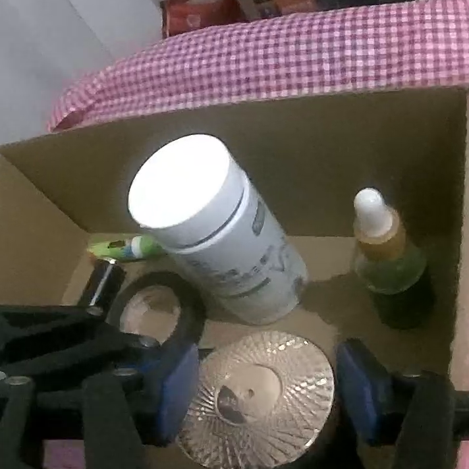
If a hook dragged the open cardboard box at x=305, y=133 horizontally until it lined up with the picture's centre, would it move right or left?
left
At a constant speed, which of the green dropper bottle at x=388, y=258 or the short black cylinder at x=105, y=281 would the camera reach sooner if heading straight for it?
the green dropper bottle
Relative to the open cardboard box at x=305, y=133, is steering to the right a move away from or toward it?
toward
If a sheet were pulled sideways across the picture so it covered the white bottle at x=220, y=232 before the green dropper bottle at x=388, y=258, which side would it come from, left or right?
left
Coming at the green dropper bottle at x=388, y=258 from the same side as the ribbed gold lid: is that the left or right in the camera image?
left
